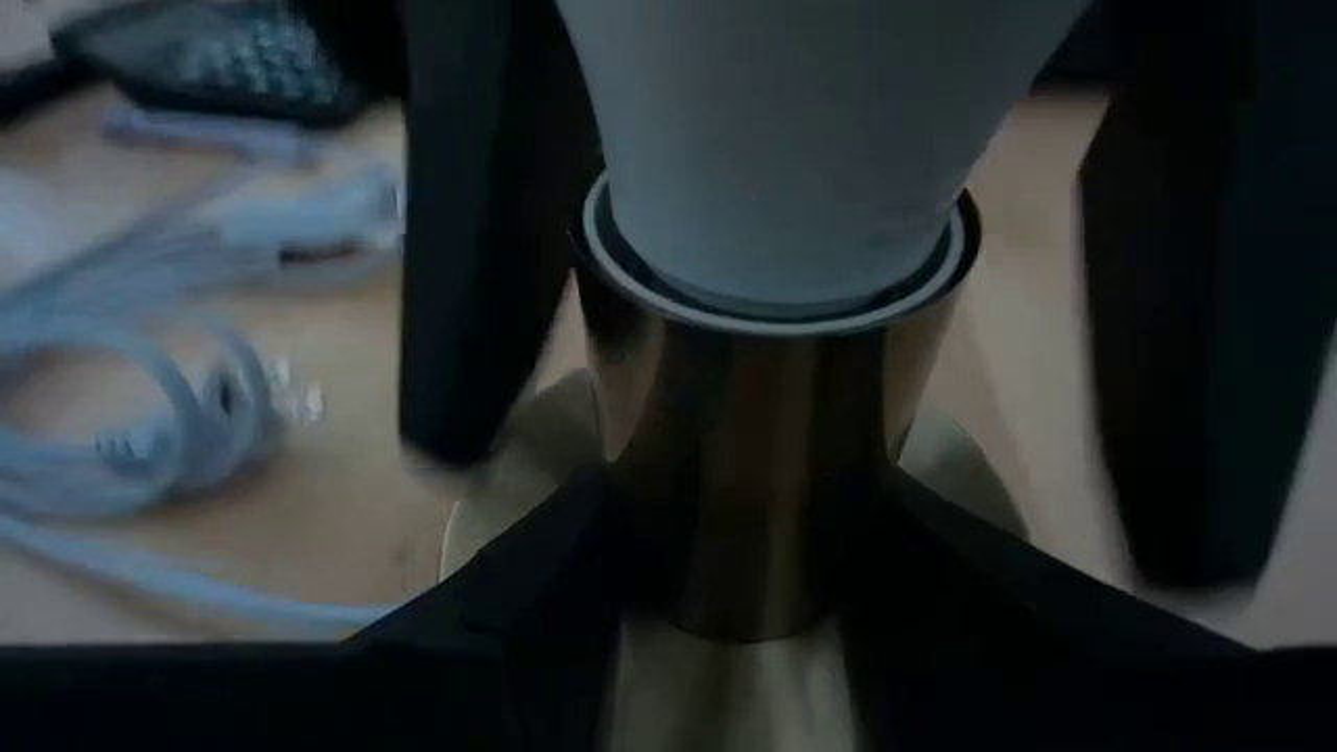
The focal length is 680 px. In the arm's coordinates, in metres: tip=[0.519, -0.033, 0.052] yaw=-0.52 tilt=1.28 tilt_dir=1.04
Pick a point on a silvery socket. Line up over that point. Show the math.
Silvery socket: at (763, 481)
Going straight down, the gripper lands at: (720, 639)
Error right in the image ≈ -0.001 m
Error up in the image ≈ -0.025 m (measured in the arm's xy plane; from this camera angle, the point appears above the landing spot)
Image right, in the arm's axes = (cos(yaw), sin(yaw)) = (cos(-0.52), sin(-0.52)) = (0.868, -0.497)
Image up, in the arm's axes = (-sin(yaw), cos(yaw)) = (0.497, 0.868)
Move = error right * image right + error up * image up = -0.001 * (0.868, -0.497) + (-0.025) * (0.497, 0.868) = (-0.013, -0.021) m
Target = tip + move = (0.519, -0.033) + (-0.013, -0.021) = (0.506, -0.054) m
Distance to move = sqrt((-0.013)^2 + (-0.021)^2) = 0.025 m
Lined up to begin with (within 0.02 m)? 0.025 >= 0.02, so no
